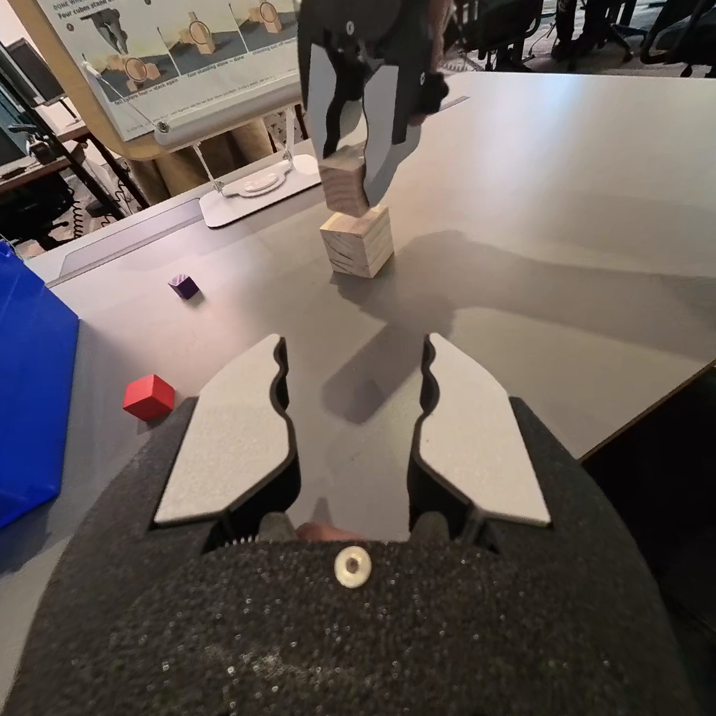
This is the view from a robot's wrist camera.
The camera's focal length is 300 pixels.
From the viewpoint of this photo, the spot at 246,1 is 35.6cm away.
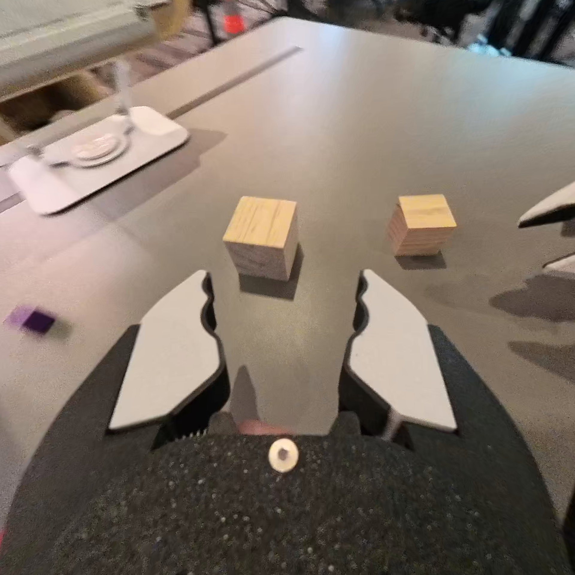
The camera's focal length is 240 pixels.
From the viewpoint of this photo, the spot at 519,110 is 33.2cm away.
